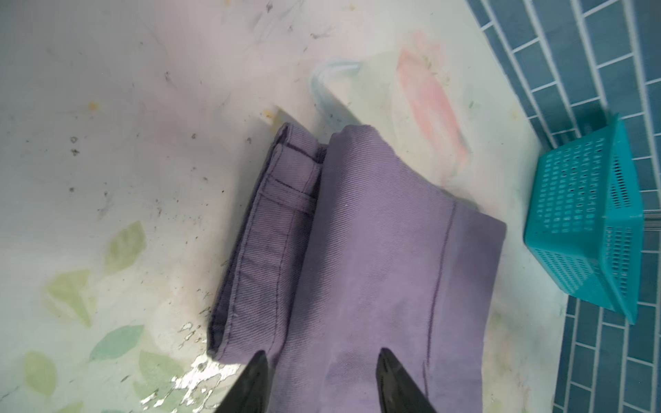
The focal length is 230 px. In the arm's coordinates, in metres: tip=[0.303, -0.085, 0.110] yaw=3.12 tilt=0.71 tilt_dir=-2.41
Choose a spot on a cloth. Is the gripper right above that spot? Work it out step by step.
Cloth: pixel (363, 265)
Spot straight below the gripper: (262, 304)
Error right in the picture ~ 0.076 m
Error up in the picture ~ 0.019 m
Picture right, in the arm's axes = (cos(yaw), sin(yaw)) = (cos(3.12), sin(3.12)) = (-1.000, 0.022)
Picture up, in the arm's axes = (-sin(yaw), cos(yaw)) = (-0.022, -1.000)
Move = error right * picture right + error up * picture up = 0.076 * (-1.000, 0.022) + 0.019 * (-0.022, -1.000) = (-0.076, -0.017) m
New position = tip + move = (0.303, -0.085) + (-0.076, -0.017) = (0.227, -0.102) m
Distance to move = sqrt((-0.076)**2 + (-0.017)**2) = 0.078 m
Lined up (within 0.02 m)? 0.078 >= 0.02, so no
